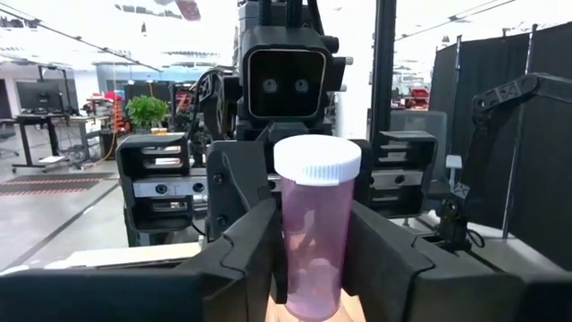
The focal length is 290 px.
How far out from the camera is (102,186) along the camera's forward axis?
356.9 cm

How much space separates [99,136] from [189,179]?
511.7cm

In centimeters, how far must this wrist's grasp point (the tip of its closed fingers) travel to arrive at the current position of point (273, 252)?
2.3

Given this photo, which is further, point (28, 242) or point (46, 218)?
point (46, 218)

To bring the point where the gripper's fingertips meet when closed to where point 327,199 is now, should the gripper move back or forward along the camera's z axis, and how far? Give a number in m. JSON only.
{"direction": "back", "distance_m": 0.019}

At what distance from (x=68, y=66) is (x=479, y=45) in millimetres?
5337

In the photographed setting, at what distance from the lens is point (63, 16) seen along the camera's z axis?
4.136 m

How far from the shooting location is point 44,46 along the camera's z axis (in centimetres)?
422.9

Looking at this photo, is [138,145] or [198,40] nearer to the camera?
[138,145]

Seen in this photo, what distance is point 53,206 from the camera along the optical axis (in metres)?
2.985

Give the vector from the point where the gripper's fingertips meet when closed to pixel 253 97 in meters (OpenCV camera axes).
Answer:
(-0.033, -0.064, 0.086)

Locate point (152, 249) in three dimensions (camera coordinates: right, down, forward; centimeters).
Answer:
(-35.7, 22.7, 75.7)

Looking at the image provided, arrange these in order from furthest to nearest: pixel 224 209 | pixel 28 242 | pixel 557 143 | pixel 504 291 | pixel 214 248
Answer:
1. pixel 28 242
2. pixel 557 143
3. pixel 224 209
4. pixel 214 248
5. pixel 504 291

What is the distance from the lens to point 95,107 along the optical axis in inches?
173.32

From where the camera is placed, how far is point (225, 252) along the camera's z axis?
65 millimetres

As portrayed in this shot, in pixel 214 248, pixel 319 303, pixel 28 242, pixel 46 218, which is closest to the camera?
pixel 214 248

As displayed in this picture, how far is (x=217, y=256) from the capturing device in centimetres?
6.3

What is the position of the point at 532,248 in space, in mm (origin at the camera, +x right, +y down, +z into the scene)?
(2073, 719, 2432)

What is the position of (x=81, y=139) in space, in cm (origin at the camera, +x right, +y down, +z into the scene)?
(-310.5, -36.6, 432.0)

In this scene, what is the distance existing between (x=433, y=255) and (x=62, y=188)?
4412 millimetres

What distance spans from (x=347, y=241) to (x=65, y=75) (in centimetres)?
556.0

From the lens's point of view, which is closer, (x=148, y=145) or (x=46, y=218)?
(x=148, y=145)

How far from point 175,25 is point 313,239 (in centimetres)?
512.0

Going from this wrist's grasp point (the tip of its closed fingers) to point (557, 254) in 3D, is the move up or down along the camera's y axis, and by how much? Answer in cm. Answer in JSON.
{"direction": "down", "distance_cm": 67.4}

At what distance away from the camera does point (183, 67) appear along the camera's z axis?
15.065ft

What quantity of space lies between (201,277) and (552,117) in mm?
2965

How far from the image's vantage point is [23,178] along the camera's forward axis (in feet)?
12.511
